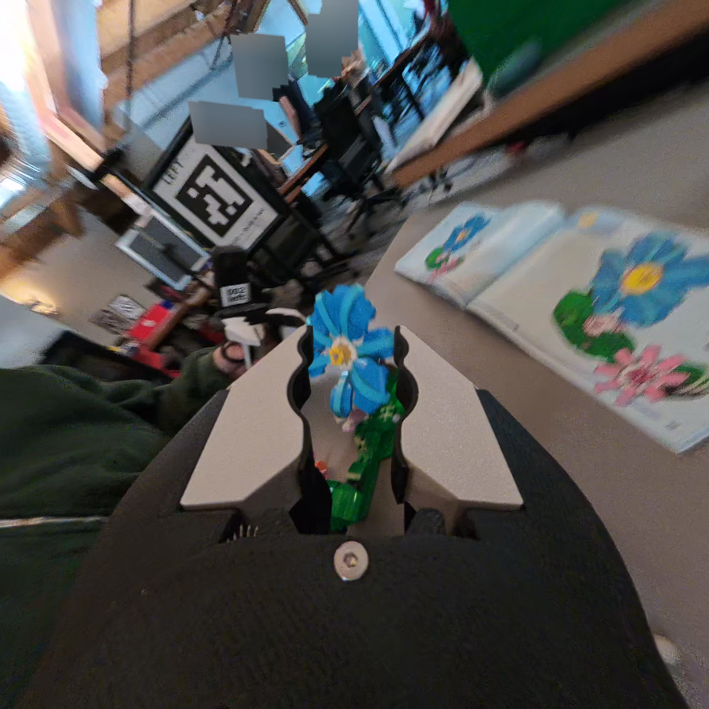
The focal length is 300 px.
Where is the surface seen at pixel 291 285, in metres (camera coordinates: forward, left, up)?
(3.365, 0.712, 0.779)

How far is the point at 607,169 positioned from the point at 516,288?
6.63 inches

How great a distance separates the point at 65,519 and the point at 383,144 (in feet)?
15.000

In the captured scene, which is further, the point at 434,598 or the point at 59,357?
the point at 59,357

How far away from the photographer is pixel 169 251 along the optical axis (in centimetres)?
139.6

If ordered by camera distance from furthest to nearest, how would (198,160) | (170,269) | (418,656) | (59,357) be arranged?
1. (170,269)
2. (59,357)
3. (198,160)
4. (418,656)

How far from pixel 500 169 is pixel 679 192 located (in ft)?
0.858

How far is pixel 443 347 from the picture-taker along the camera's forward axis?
0.967ft

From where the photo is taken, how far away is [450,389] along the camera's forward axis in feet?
0.308

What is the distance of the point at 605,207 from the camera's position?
0.267 m

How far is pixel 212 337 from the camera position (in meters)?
3.485

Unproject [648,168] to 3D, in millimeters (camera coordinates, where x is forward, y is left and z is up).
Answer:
(262, -259, 164)

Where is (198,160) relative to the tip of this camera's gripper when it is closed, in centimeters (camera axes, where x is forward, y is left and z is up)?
(61.4, 40.3, 48.7)

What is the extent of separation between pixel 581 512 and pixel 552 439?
0.148 m

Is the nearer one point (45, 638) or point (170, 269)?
point (45, 638)

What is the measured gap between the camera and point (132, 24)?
3530mm

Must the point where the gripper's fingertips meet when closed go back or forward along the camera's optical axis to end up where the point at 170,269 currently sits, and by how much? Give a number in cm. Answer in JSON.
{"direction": "forward", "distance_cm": 129.8}

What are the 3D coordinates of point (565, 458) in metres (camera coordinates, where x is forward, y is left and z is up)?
(0.176, -0.125, -0.061)

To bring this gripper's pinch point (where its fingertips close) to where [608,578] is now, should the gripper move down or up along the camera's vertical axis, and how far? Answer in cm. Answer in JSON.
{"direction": "down", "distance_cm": 5.2}

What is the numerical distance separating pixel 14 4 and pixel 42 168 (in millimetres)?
1839

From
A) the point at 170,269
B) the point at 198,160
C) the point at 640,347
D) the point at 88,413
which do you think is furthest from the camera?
the point at 170,269

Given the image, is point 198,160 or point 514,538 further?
point 198,160

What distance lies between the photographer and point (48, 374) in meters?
0.345

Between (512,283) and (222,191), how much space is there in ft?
2.729

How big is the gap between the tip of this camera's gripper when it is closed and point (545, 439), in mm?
143

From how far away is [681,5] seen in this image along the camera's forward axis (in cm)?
25.2

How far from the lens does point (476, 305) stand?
280 millimetres
